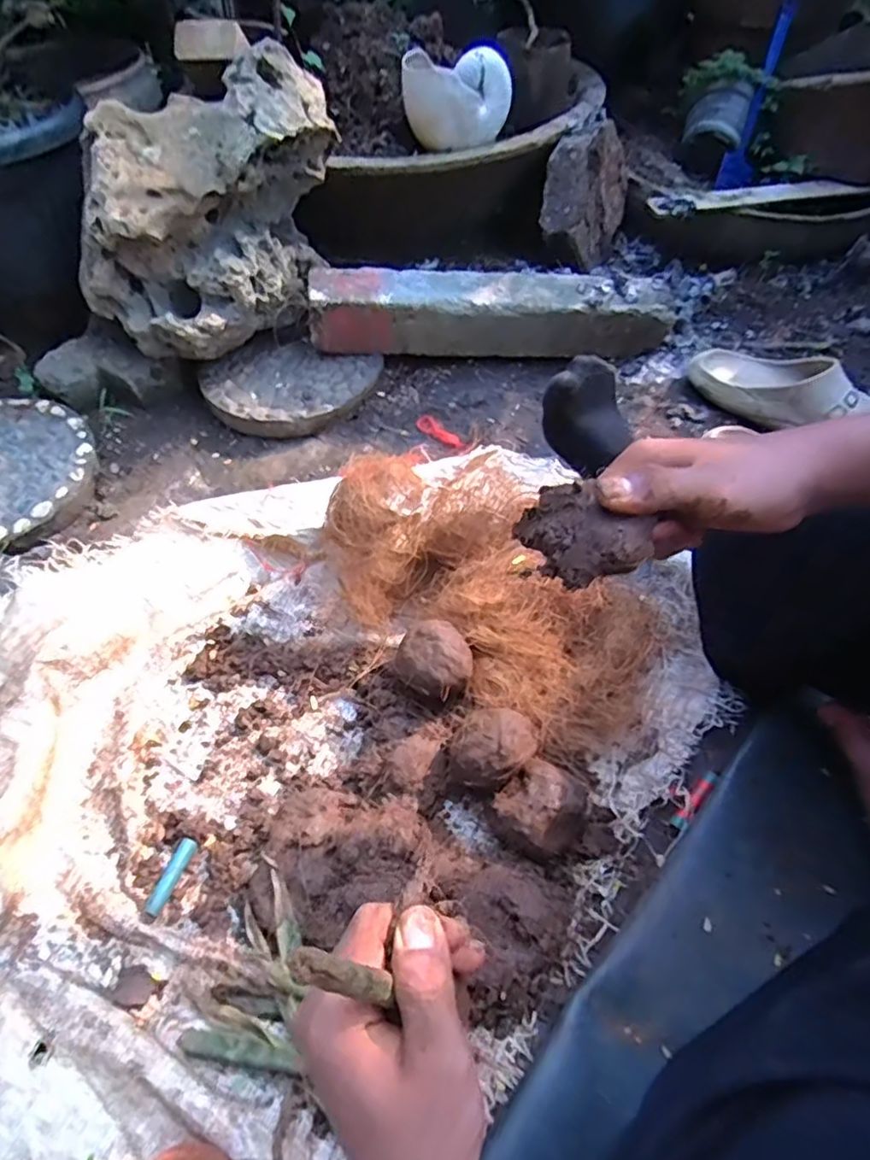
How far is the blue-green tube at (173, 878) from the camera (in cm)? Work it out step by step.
Endpoints: (192, 839), (147, 917)
Physical size ≈ 7.4 cm
Size in the image = √((192 - 147)² + (917 - 839)²) = 90 px
Focal length ≈ 630 px
Distance = focal length × physical size / size in the image = 630 × 7.4 / 90 = 51.8 cm
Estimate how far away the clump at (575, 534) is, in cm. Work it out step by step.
Endpoints: (540, 489), (648, 559)
Physical size ≈ 6.5 cm
Size in the image = √((648 - 540)² + (559 - 489)²) = 129 px
Distance = focal length × physical size / size in the image = 630 × 6.5 / 129 = 31.7 cm
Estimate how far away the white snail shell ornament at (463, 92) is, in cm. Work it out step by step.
Endpoints: (401, 96), (512, 96)
Physical size ≈ 15.3 cm
Size in the image = 512 - 401 = 111 px
Distance = focal length × physical size / size in the image = 630 × 15.3 / 111 = 86.8 cm
